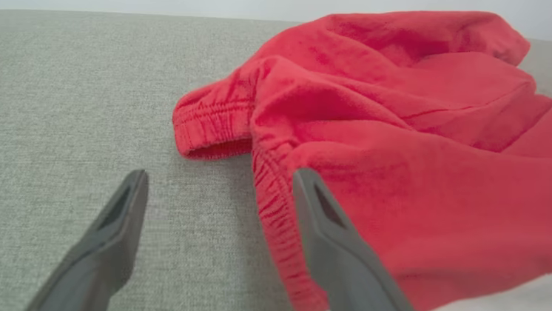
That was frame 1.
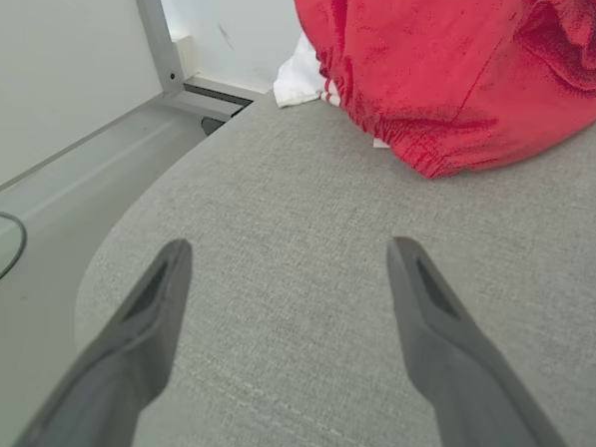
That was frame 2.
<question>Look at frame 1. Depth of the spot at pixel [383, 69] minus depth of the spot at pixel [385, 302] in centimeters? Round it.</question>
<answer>16 centimeters</answer>
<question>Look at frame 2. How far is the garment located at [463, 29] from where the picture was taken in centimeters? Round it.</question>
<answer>24 centimeters</answer>
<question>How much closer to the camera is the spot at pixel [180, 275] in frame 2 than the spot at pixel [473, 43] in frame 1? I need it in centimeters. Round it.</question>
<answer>20 centimeters</answer>
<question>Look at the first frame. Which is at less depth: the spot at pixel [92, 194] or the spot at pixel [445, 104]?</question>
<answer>the spot at pixel [92, 194]</answer>
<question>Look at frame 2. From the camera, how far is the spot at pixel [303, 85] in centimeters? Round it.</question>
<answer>35 centimeters</answer>
